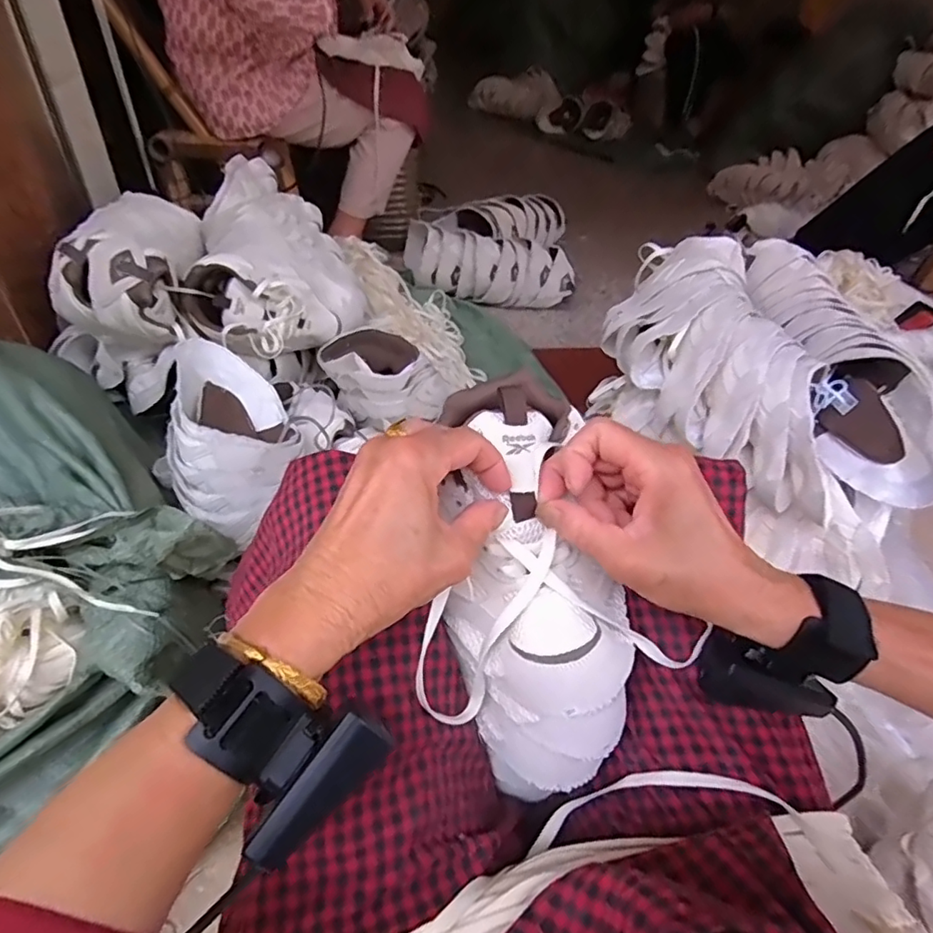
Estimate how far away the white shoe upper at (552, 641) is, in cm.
34.7
